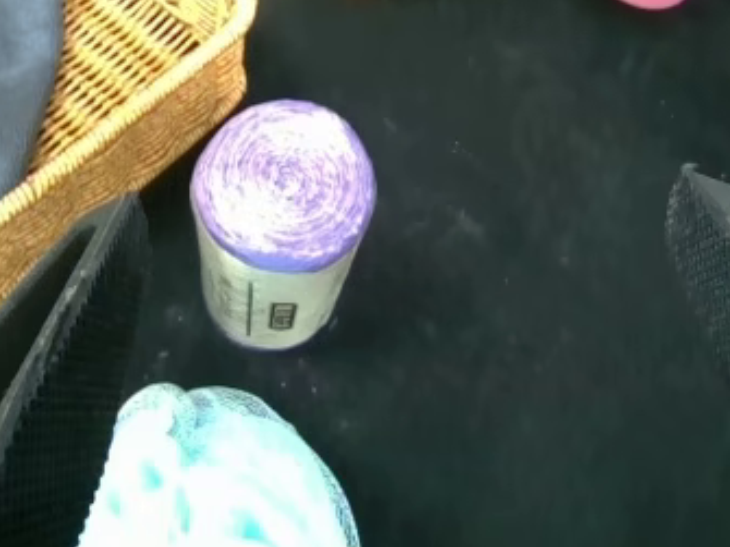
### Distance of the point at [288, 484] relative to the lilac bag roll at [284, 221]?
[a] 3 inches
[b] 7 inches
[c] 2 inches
a

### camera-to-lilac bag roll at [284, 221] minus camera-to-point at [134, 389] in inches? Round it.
-3 inches

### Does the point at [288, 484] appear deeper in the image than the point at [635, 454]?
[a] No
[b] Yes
a

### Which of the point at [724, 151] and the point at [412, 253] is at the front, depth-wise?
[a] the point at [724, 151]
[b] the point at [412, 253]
b

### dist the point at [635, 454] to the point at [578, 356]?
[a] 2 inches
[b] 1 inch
a

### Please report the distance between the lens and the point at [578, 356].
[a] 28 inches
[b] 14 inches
b

